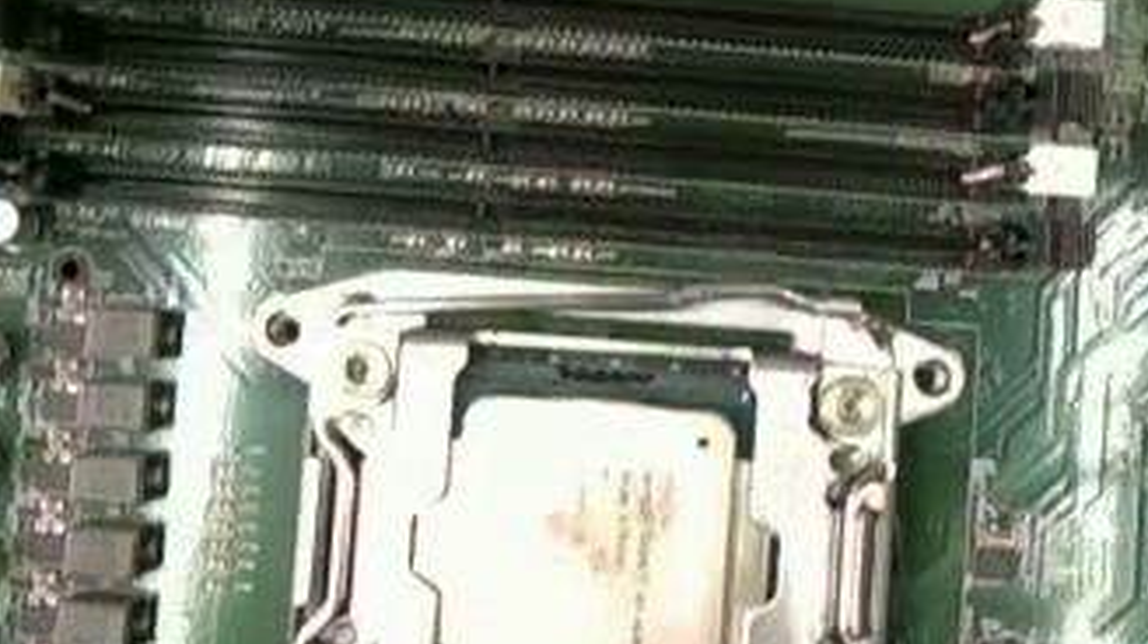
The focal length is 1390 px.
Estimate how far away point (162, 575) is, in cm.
19.8
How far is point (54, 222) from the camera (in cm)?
20.1
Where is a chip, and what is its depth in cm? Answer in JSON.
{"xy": [575, 551], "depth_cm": 19.1}
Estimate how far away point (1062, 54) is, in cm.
19.0
